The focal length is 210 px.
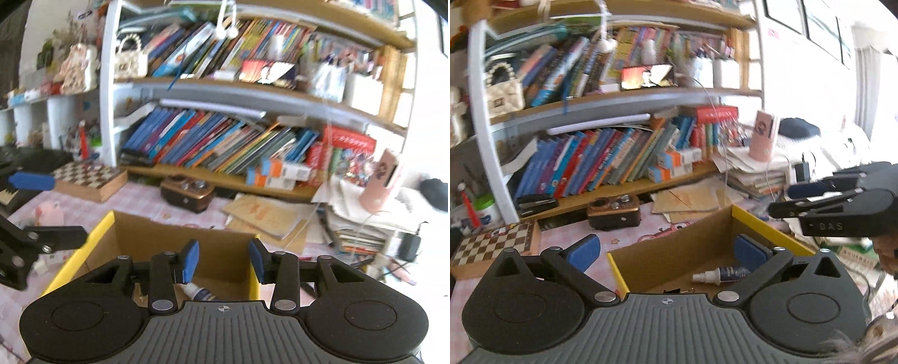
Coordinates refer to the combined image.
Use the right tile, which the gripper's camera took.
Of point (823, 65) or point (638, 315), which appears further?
point (823, 65)

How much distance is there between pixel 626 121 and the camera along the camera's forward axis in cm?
59.4

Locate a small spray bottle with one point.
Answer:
[719, 275]

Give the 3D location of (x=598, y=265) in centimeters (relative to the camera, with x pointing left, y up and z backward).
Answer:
(14.3, -16.7, -40.1)

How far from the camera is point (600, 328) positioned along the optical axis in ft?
0.15

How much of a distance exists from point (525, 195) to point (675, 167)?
484mm

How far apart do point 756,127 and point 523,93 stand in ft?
2.33

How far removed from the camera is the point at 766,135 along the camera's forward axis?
23.42 inches

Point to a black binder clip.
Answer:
(673, 291)

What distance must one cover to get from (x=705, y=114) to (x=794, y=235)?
1.742 ft

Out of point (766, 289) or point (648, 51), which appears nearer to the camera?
point (766, 289)

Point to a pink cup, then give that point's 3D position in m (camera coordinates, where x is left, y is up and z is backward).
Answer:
[762,140], at (-0.310, 0.150, -0.614)

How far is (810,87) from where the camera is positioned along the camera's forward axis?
128.3 centimetres

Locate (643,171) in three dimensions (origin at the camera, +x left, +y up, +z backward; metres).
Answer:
(0.076, 0.049, -0.693)

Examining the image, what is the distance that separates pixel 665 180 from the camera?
677 mm

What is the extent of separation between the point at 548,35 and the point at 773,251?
0.60 metres

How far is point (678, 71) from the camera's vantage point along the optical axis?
55.5cm

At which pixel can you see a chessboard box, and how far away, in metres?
[492, 246], 0.368 metres

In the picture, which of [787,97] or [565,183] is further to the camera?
[787,97]

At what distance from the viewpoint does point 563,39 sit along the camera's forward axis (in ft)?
1.35

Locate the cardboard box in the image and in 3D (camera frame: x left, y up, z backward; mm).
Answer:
(674, 251), at (-13, -108, -332)

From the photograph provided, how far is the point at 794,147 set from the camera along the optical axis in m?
1.00

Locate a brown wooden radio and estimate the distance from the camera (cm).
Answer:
(615, 214), 49.5 cm
